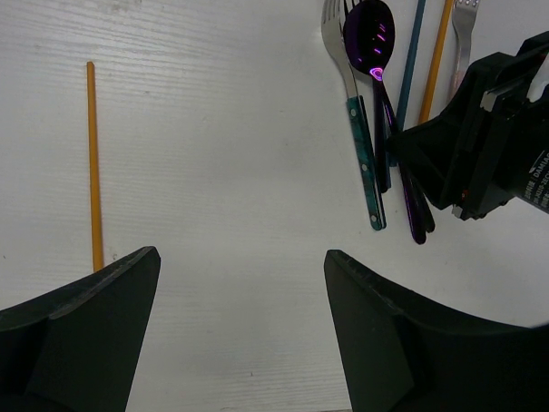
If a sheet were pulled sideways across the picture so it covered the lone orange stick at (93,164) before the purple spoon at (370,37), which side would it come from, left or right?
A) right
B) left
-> B) left
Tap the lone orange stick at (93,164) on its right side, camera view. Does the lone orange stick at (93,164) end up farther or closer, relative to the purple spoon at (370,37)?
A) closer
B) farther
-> B) farther
